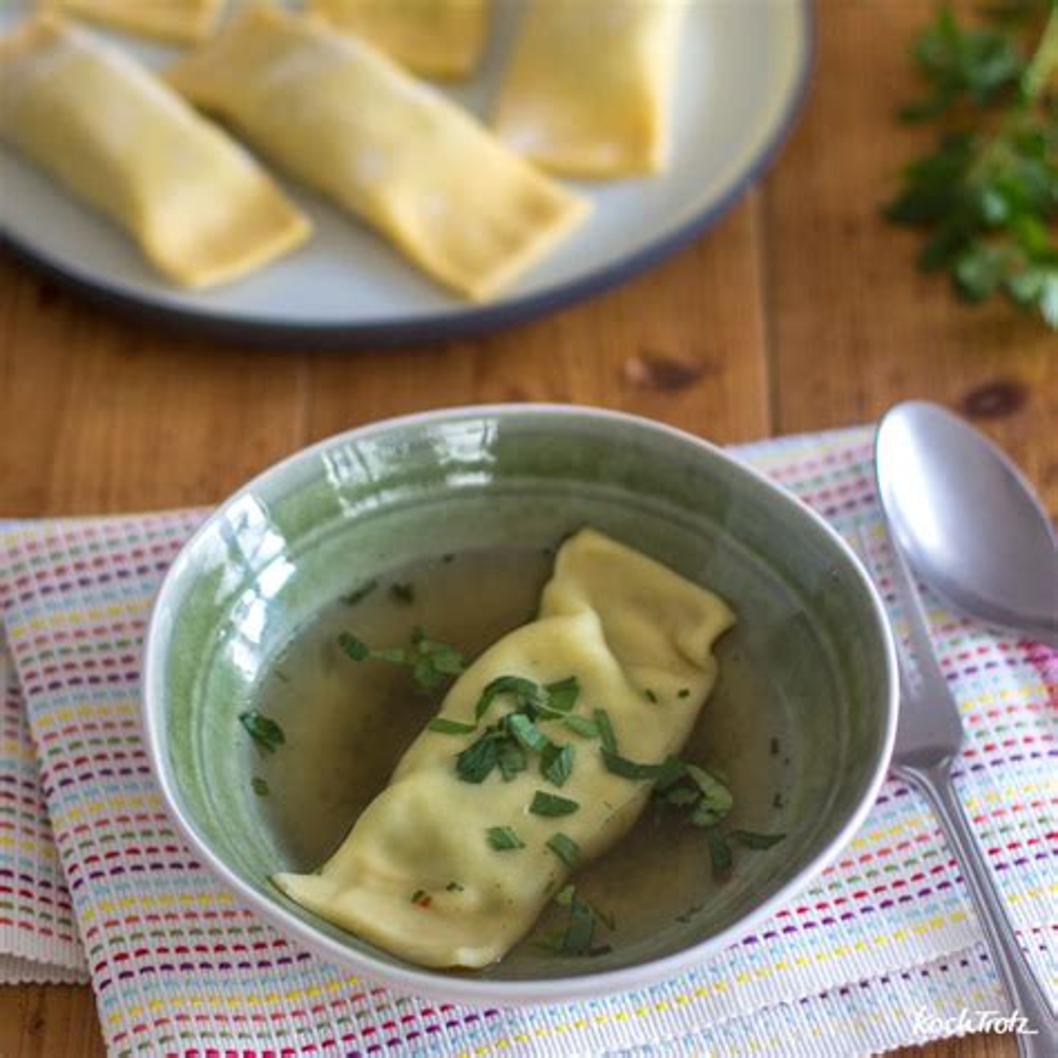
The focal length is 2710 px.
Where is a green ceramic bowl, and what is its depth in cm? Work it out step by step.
Position in the image: (527, 505)
Endpoints: (152, 619), (889, 672)
Span in pixels = sqrt((889 - 152)^2 + (672 - 619)^2) = 739 px
Actual span: about 16.3 cm
Depth = focal length * actual span / span in pixels = 2710 * 16.3 / 739 = 59.8 cm
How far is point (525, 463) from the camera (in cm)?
62.1
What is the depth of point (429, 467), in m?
0.62
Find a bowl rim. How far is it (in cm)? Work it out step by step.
Position in the image: (443, 978)
Endpoints: (148, 737), (891, 751)
Span in pixels = sqrt((891 - 148)^2 + (751 - 737)^2) = 743 px
Actual span: about 14.3 cm
Depth = focal length * actual span / span in pixels = 2710 * 14.3 / 743 = 52.2 cm
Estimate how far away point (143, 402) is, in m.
0.75
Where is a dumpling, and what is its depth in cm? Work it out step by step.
Position in the image: (454, 815)
Endpoints: (373, 940), (686, 583)
Span in pixels = sqrt((686 - 373)^2 + (940 - 583)^2) = 475 px
Actual span: about 9.9 cm
Depth = focal length * actual span / span in pixels = 2710 * 9.9 / 475 = 56.5 cm
